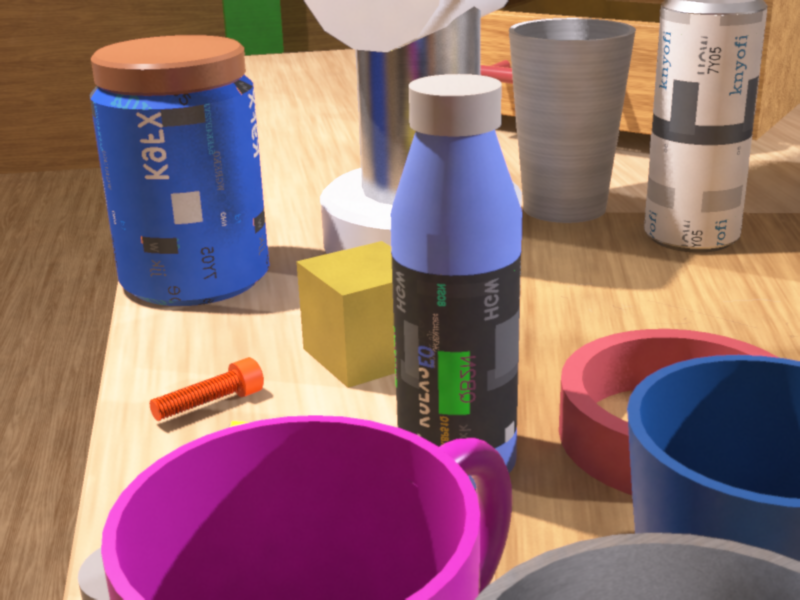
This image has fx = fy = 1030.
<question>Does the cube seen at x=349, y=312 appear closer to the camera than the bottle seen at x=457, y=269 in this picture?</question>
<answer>no</answer>
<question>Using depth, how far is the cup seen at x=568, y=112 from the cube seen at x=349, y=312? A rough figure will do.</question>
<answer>about 22 cm</answer>
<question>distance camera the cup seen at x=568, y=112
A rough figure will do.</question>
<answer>about 58 cm</answer>
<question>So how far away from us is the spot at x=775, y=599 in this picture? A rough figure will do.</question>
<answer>about 19 cm</answer>
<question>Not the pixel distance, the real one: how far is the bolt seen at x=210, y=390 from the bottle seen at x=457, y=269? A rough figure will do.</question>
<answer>about 14 cm</answer>
